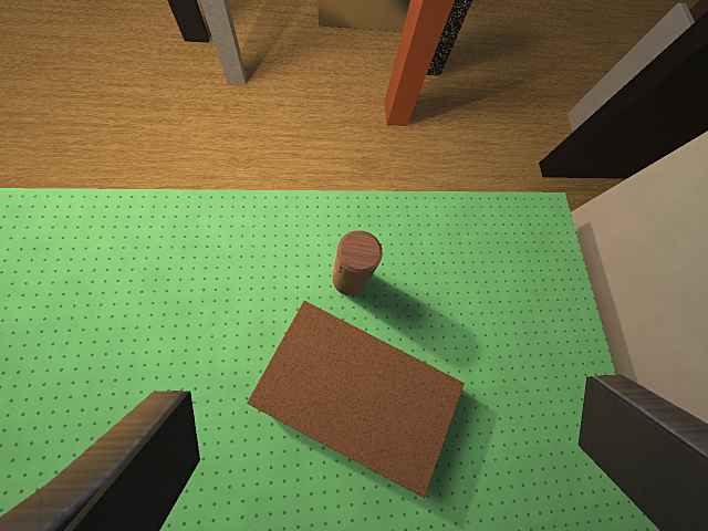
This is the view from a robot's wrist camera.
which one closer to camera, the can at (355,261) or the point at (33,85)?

Pretty sure it's the can at (355,261).

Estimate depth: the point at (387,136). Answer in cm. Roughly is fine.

Roughly 169 cm.

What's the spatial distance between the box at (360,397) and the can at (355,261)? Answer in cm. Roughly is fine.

Somewhere around 17 cm.

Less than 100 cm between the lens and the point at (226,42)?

no

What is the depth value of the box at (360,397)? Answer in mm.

Looks like 391 mm.

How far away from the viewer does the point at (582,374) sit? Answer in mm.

That's 484 mm.

